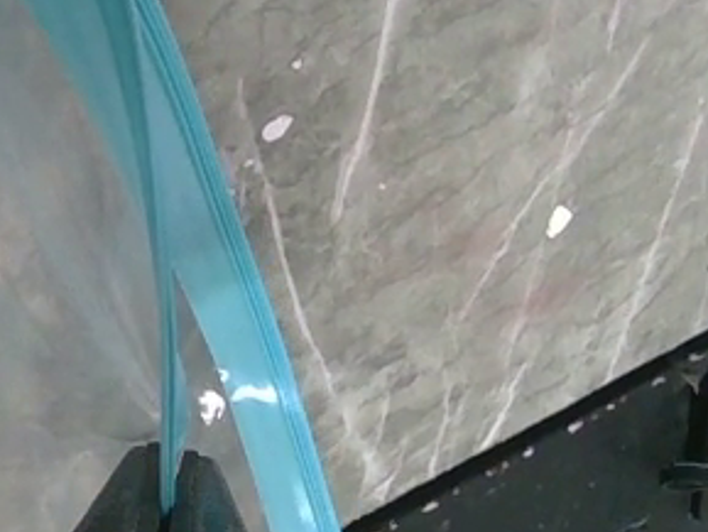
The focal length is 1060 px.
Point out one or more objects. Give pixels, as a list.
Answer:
- teal zipper (101, 77)

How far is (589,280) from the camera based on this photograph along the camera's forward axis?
34.4 cm

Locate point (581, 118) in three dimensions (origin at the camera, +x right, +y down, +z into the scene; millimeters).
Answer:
(63, -41, 313)

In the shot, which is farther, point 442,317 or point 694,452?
point 694,452

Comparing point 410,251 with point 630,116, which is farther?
point 630,116

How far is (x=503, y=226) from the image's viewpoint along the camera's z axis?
313mm

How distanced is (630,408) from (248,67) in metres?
0.21

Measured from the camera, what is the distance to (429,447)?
0.33m

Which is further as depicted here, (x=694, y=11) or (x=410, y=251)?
(x=694, y=11)

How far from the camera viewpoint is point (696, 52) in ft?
1.08

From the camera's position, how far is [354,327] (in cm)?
29.5

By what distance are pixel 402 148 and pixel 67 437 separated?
4.46 inches

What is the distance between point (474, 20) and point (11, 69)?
121 mm

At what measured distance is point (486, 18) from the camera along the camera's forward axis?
27.9 cm

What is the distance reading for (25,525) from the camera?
25.7cm

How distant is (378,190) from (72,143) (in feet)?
0.28

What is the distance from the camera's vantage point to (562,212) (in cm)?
32.5

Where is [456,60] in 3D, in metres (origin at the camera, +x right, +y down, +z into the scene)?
(0.025, -0.052, 0.279)
